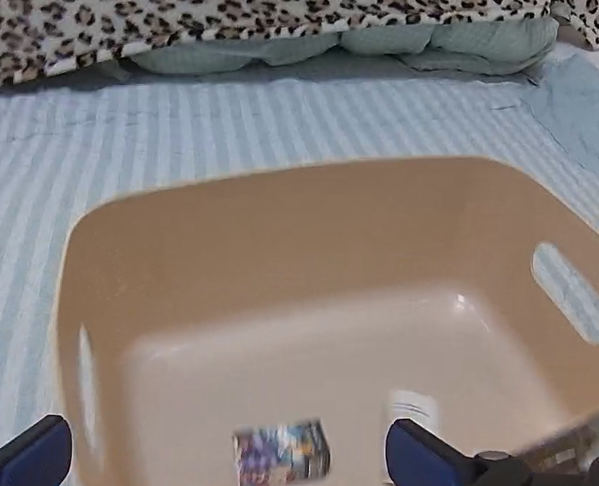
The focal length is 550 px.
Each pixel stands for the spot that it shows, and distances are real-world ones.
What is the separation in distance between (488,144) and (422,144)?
91 mm

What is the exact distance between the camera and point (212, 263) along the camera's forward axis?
33.6 cm

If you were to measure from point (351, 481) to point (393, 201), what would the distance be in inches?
7.02

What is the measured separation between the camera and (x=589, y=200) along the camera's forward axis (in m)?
0.569

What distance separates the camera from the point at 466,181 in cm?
36.4

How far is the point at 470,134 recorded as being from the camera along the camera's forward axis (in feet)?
2.099

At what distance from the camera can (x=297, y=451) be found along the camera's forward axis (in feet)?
0.974

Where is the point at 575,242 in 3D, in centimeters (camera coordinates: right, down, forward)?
(17.5, -0.4, 31.4)

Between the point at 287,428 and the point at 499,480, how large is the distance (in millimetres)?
236

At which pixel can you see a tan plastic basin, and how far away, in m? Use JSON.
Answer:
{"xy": [201, 226], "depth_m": 0.320}

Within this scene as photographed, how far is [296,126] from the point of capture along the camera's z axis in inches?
24.46

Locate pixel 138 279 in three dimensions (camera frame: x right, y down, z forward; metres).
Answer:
(-0.097, 0.021, 0.319)

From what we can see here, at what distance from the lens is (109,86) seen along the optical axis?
2.143 feet

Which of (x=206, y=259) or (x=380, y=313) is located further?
(x=380, y=313)

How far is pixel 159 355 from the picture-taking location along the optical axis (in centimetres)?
34.4

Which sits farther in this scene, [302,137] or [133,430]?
[302,137]

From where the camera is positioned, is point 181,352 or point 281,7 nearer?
point 181,352

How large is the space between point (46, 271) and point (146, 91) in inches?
13.01

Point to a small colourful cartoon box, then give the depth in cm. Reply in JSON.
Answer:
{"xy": [281, 454], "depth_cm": 29.5}
